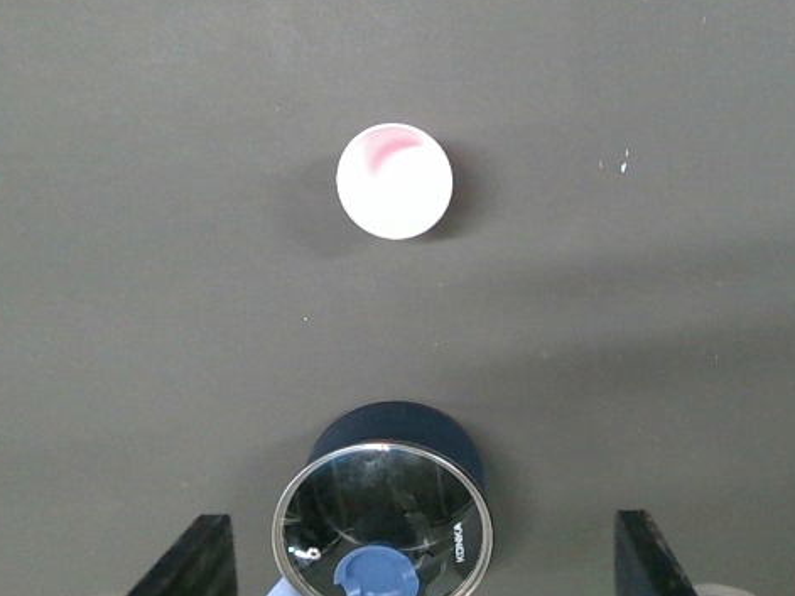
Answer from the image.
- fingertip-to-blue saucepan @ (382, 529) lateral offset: Left by 57 millimetres
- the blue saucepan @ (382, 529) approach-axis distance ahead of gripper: 331 millimetres
